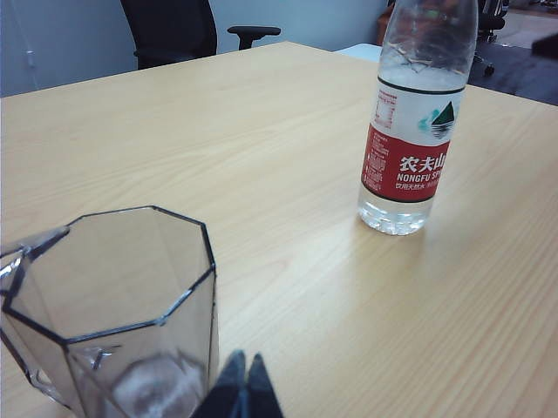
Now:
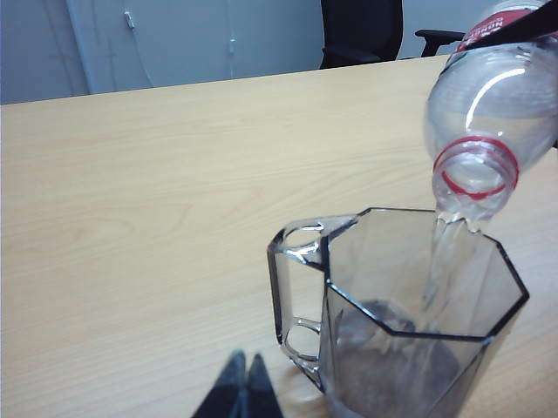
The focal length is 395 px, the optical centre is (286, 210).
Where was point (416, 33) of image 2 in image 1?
[228, 30]
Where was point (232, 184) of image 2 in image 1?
out of view
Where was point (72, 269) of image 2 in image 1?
out of view
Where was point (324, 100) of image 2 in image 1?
[118, 106]
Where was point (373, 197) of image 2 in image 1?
[162, 199]
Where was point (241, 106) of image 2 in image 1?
[19, 125]
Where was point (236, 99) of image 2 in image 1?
[13, 118]
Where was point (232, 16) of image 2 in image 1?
[24, 26]
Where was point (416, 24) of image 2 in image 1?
[229, 22]
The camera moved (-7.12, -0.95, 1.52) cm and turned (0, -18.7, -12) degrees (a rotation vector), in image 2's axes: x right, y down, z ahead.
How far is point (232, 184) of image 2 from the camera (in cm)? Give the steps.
Match in image 1: out of view, so can't triangulate
Estimated depth ≈ 41.1 cm
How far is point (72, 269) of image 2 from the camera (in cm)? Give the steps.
Match in image 1: out of view, so can't triangulate
Estimated depth ≈ 30.6 cm
